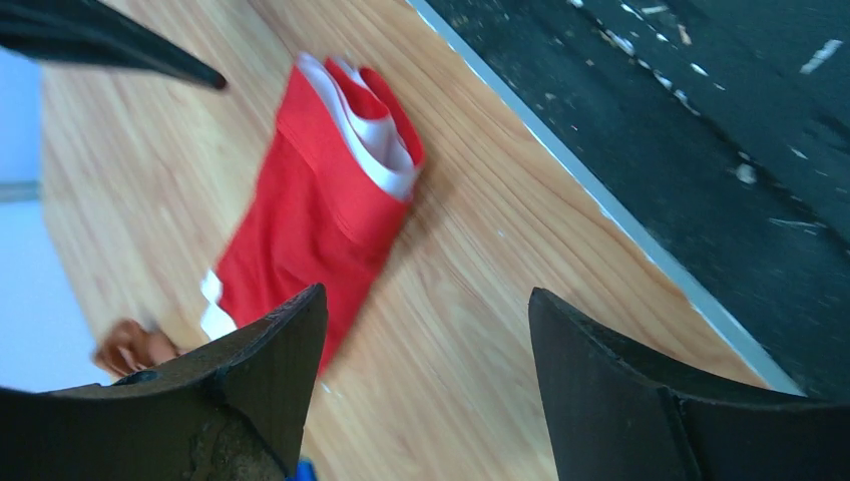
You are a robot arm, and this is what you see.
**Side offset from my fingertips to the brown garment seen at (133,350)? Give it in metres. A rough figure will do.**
left: 0.30

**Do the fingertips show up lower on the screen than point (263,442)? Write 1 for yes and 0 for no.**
0

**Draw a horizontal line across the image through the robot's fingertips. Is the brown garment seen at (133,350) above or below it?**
below

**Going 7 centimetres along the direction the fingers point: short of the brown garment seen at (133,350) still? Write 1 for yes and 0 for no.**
1

